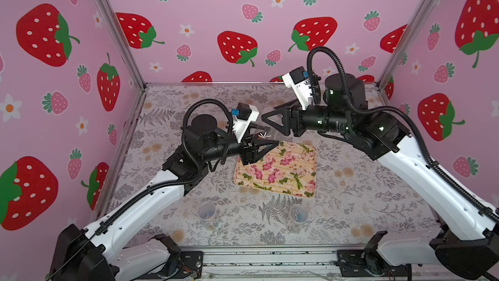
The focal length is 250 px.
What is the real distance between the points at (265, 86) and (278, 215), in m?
0.607
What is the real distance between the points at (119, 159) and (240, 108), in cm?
70.0
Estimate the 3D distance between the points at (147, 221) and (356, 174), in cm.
75.7
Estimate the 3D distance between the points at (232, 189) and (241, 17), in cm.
66.3
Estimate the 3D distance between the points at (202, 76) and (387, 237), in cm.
97.1
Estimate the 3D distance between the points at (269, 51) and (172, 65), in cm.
46.0
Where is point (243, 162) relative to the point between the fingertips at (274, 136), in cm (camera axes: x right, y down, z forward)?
-7.9, 5.9, -5.1
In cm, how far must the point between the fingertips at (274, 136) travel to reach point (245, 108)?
13.0
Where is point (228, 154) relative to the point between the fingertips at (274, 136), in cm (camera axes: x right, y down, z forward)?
-11.7, 4.0, -5.1
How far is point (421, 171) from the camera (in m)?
0.427
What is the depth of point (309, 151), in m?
1.003
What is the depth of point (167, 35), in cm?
107.4
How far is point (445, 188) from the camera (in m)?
0.416
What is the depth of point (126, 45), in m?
1.081
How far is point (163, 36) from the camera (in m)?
1.081
